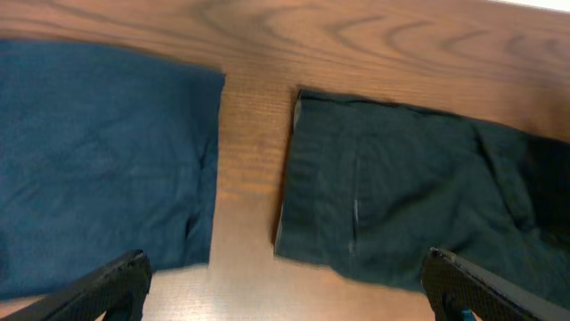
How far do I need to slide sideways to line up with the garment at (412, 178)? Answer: 17.7 centimeters right
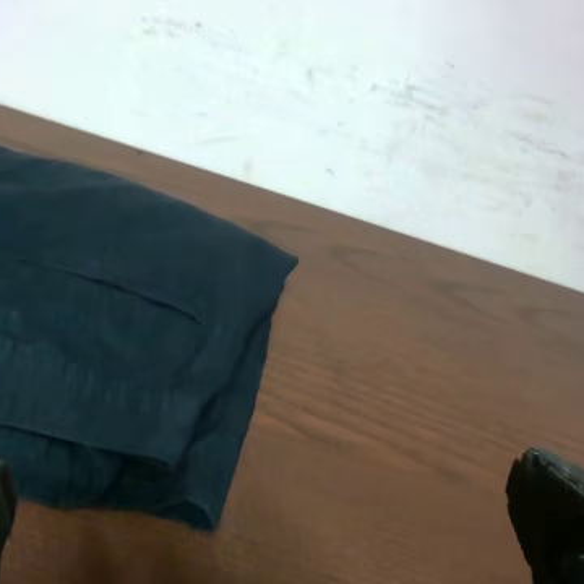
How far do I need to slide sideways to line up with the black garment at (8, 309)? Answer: 13.1 centimeters left
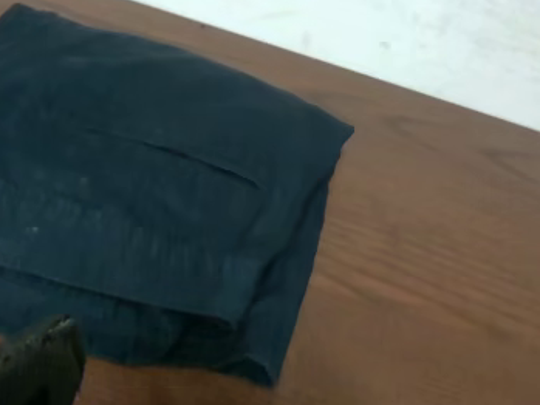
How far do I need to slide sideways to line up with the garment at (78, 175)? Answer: 13.0 centimeters left
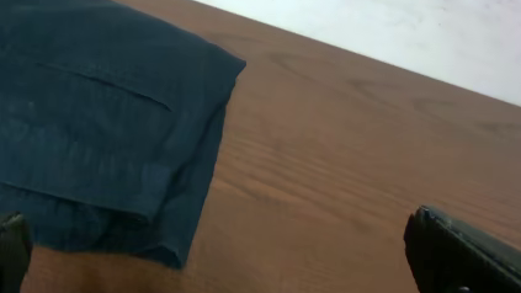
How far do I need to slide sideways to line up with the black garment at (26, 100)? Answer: 13.1 centimeters left
